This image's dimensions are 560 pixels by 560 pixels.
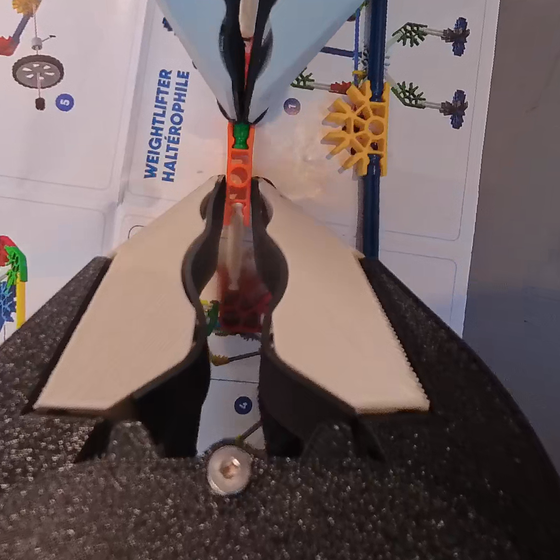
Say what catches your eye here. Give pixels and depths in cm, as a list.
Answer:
- yellow snowflake connector (359, 129): 15.5 cm
- orange connector (239, 164): 14.7 cm
- printed instruction sheet (58, 141): 13.4 cm
- long blue rod (372, 211): 15.6 cm
- red connector (241, 307): 15.3 cm

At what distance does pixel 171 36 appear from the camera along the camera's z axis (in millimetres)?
137

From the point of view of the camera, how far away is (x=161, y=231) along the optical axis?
0.332ft

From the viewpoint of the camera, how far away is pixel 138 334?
0.076m

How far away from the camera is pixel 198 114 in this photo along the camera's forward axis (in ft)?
0.471

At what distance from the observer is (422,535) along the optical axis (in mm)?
54

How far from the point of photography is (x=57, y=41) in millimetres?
129

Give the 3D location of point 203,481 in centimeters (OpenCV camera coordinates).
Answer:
(-1.1, 2.5, 5.5)

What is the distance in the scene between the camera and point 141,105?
138 mm

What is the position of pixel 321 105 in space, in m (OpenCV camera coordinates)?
(0.015, -0.073, 0.153)

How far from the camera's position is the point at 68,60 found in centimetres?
13.1
